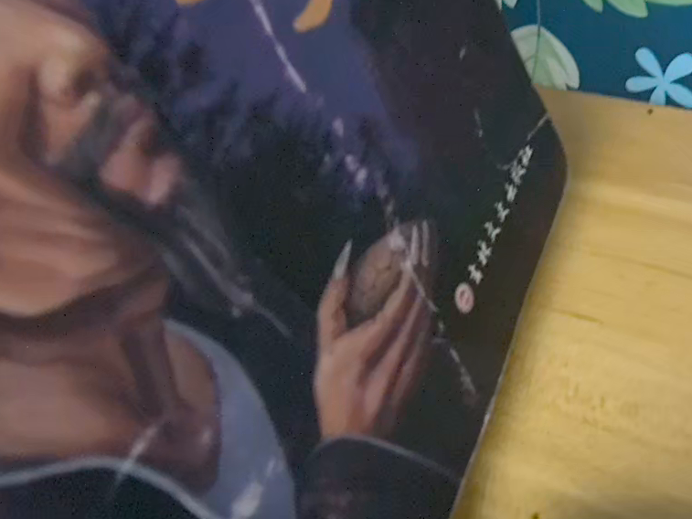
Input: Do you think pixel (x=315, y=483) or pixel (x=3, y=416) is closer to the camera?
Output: Pretty sure it's pixel (x=3, y=416).
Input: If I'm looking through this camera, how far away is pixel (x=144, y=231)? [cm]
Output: Close to 7.9 cm.
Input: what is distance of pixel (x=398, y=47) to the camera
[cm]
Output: It's roughly 11.0 cm from the lens.
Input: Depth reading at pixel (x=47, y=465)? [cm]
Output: Approximately 7.3 cm.
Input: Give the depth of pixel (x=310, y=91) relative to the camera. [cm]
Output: Approximately 9.6 cm.
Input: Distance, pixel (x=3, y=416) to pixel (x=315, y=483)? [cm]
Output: Best guess: 4.0 cm.
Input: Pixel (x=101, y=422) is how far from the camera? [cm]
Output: Roughly 7.6 cm.
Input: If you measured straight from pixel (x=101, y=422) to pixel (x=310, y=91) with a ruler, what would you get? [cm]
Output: Roughly 4.9 cm.
